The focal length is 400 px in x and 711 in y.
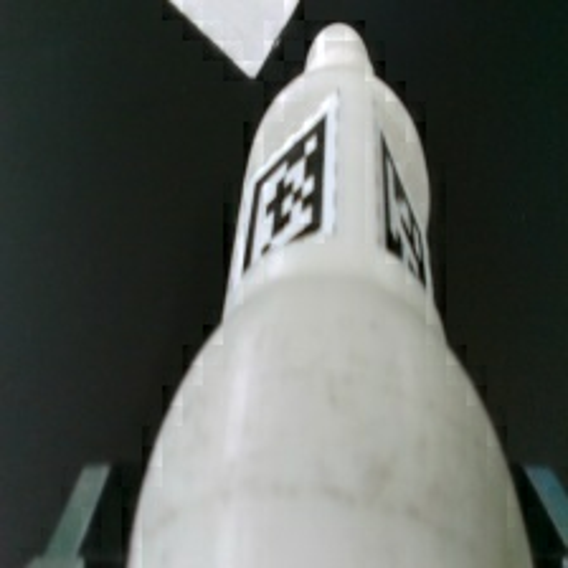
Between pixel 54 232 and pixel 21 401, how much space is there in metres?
0.031

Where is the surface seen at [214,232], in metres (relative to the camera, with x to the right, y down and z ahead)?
(-0.023, -0.008, 0.126)

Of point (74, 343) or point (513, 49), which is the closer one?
point (74, 343)

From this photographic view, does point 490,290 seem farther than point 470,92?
No

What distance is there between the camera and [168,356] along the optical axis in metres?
0.111

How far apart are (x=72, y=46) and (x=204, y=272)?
7.4cm

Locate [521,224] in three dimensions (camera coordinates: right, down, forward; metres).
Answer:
(0.082, -0.011, 0.141)

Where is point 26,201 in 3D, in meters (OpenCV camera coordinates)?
(-0.079, -0.013, 0.122)

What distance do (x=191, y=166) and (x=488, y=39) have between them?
0.130 meters

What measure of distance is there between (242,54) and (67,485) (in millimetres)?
101

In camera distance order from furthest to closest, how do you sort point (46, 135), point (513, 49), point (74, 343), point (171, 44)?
1. point (513, 49)
2. point (171, 44)
3. point (46, 135)
4. point (74, 343)

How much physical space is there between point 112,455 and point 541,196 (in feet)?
0.491

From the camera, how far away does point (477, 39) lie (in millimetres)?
172

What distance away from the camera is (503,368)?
4.78 inches

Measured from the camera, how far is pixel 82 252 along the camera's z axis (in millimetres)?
118

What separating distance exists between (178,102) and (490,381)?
114 mm

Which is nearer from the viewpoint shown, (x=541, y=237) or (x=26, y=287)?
(x=26, y=287)

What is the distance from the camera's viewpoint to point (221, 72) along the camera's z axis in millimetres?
149

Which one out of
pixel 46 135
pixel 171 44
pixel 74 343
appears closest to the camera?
pixel 74 343

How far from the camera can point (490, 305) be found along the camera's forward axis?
0.422ft

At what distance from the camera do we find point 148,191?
128mm

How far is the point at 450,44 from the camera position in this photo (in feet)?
0.555

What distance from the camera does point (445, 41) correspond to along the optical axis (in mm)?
170
